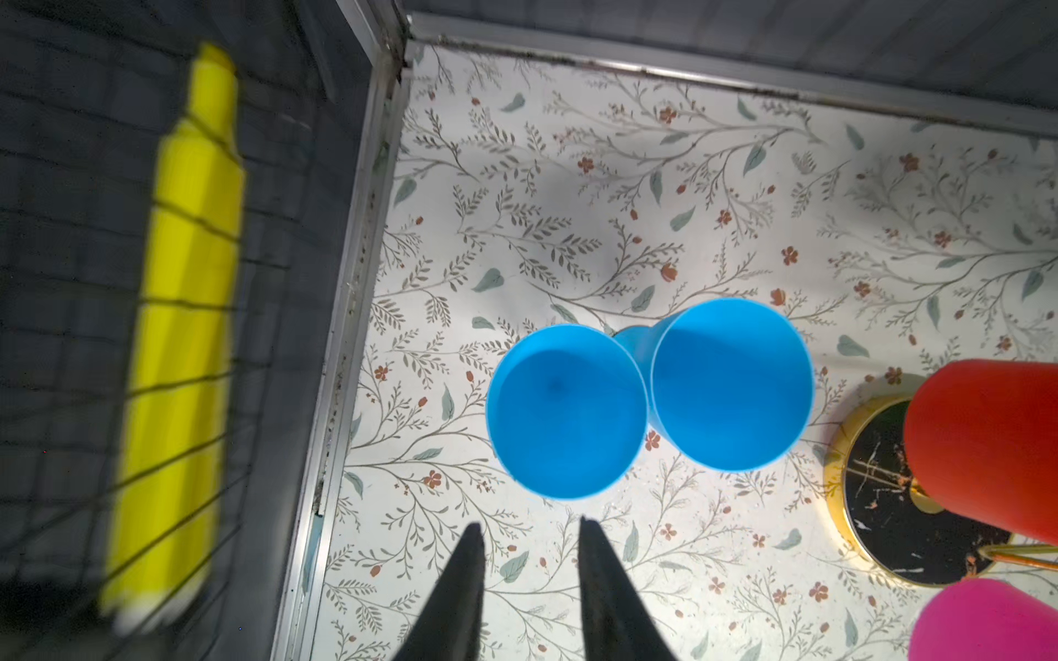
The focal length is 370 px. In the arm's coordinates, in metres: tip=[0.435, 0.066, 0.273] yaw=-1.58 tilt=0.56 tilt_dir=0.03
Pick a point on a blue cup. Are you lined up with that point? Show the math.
Blue cup: at (747, 384)
Where the gripper would land: (532, 416)
Error right in the picture ≈ 0.133 m
Error up in the picture ≈ 0.031 m
Picture right, in the arm's axes = (cos(yaw), sin(yaw)) = (cos(-1.58), sin(-1.58)) = (-0.009, -1.000)
Picture up, in the arm's axes = (-sin(yaw), cos(yaw)) = (1.000, -0.009)
Move = error right × picture right + error up × picture up = 0.133 × (-0.009, -1.000) + 0.031 × (1.000, -0.009) = (0.030, -0.133) m
Target = tip + move = (0.435, 0.066) + (0.030, -0.133) = (0.465, -0.067) m
Length of the move = √(0.030² + (-0.133)²) = 0.136 m
Lined up (within 0.02 m)? 0.136 ≥ 0.02, so no
